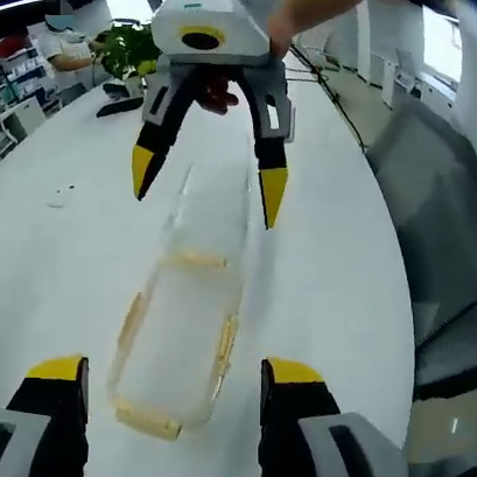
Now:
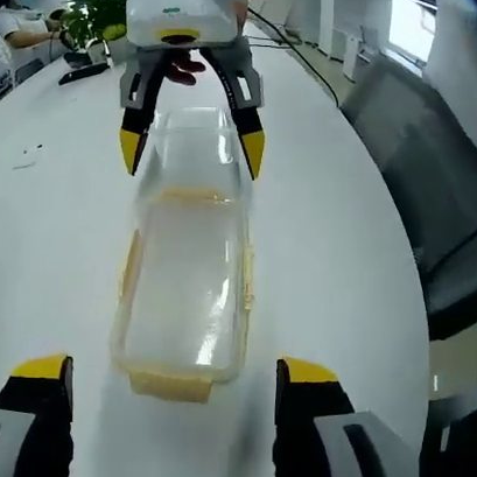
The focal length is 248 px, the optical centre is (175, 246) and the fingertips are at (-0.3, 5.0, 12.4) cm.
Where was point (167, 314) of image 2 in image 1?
[156, 367]
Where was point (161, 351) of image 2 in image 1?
[146, 396]
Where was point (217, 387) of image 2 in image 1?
[187, 430]
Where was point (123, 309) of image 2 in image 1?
[121, 356]
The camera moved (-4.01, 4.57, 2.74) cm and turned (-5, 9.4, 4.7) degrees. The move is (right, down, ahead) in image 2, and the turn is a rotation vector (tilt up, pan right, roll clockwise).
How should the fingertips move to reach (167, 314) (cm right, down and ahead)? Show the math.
Match in image 1: (156, 367)
Lens distortion: large, but it has little effect on this depth
Without the rotation = (156, 367) rotated by (5, -9.4, -4.7) degrees = (125, 346)
Disparity in x = 125 - 167 = -42 px
Pixels from centre = 125 - 175 = -50 px
Depth = (focal length × move right - pixels from centre × move ahead) / disparity = (248 × (-4.01) - (-50) × 2.74) / (-42) = (-994.48 - (-137)) / (-42) = -857.48 / (-42) = 20.4 cm
Right of the camera = (x - centre x) × depth / focal length = (167 - 175) × 20.4 / 248 = -0.7 cm
Down from the camera = (y - centre y) × depth / focal length = (314 - 246) × 20.4 / 248 = 5.6 cm
From the fingertips = (right, down, depth) - fingertips = (-0.7, 5.6, 20.4) - (-0.3, 5.0, 12.4) = (-0.4, 0.6, 8.0) cm
Between the fingers? no
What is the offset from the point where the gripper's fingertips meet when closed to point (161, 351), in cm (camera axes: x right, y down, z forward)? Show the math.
Match in image 1: (146, 396)
Lens distortion: large, but it has little effect on this depth
Without the rotation = (146, 396) rotated by (5, -9.4, -4.7) degrees = (118, 375)
Disparity in x = 118 - 161 = -43 px
Pixels from centre = 118 - 175 = -57 px
Depth = (focal length × move right - pixels from centre × move ahead) / disparity = (248 × (-4.01) - (-57) × 2.74) / (-43) = (-994.48 - (-156.18)) / (-43) = -838.3 / (-43) = 19.5 cm
Right of the camera ≈ -1.2 cm
Down from the camera ≈ 8.8 cm
From the fingertips = (right, down, depth) - fingertips = (-1.2, 8.8, 19.5) - (-0.3, 5.0, 12.4) = (-0.9, 3.8, 7.1) cm
Between the fingers? no
